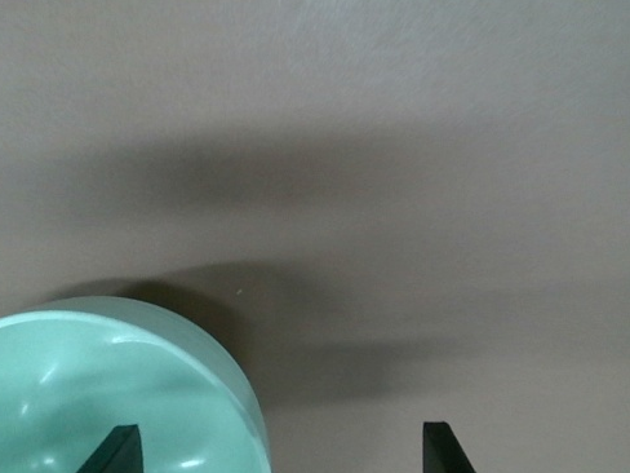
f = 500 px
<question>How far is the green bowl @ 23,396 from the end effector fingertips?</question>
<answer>Roughly 13.1cm.</answer>
